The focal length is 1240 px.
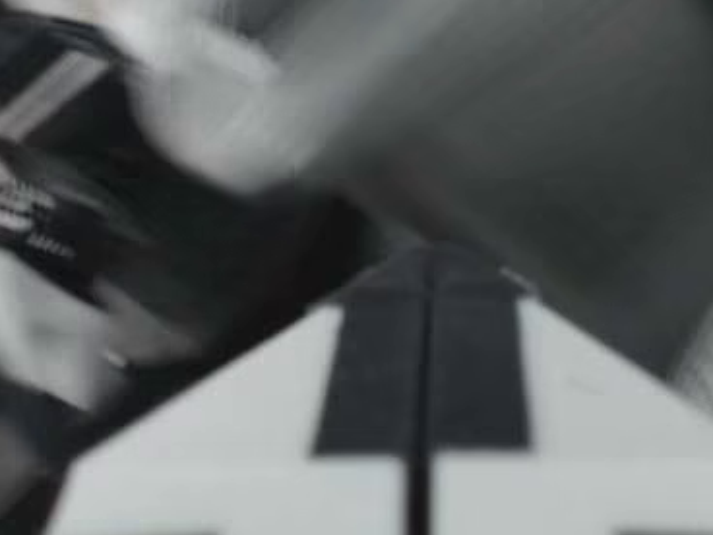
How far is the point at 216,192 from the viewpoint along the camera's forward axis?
0.713 metres

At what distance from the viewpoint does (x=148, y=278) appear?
73.3 cm

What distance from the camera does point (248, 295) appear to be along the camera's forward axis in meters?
0.730

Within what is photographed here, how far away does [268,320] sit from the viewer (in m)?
0.736
